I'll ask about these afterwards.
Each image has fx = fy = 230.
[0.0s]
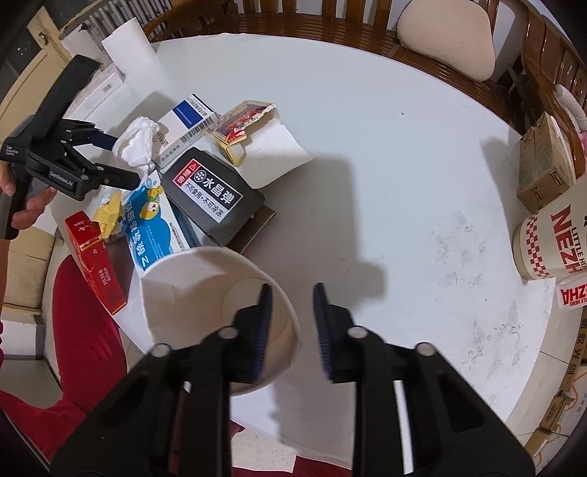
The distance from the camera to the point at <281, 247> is 0.176 m.
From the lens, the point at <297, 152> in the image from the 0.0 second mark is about 0.181 m away.
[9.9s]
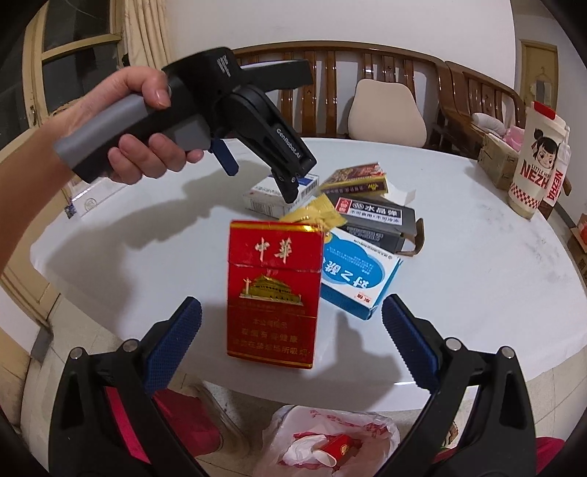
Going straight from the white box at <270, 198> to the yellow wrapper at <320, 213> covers 0.110 m.
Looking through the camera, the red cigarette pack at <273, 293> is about 0.125 m away.
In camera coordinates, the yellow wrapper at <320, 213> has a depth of 0.154 m.
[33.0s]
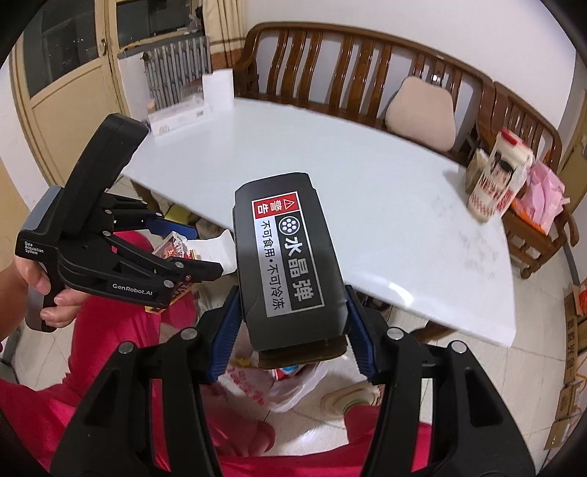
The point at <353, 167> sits 0.430 m from the camera.
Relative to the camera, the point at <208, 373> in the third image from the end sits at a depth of 0.056 m.
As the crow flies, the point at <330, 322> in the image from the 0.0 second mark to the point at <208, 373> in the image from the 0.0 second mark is 0.050 m.
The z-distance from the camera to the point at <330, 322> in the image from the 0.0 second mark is 0.085 m.
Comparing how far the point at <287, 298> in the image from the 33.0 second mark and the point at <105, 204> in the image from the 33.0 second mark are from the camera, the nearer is the point at <287, 298> in the image from the 33.0 second mark.
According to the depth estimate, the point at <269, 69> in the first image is 0.243 m from the camera.
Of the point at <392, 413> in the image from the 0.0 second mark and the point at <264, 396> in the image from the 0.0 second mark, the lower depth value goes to the point at <392, 413> in the image from the 0.0 second mark.
